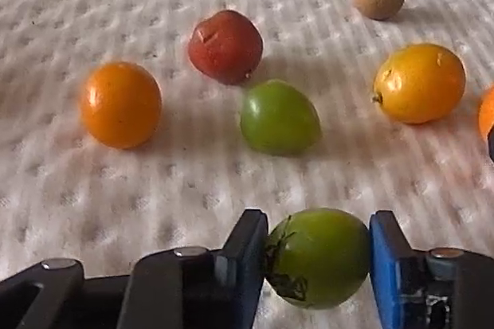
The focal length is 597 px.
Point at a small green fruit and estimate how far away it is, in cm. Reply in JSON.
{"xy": [315, 261], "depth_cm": 13.1}
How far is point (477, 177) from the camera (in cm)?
22.1
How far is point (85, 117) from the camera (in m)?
0.204
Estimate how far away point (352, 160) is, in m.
0.223
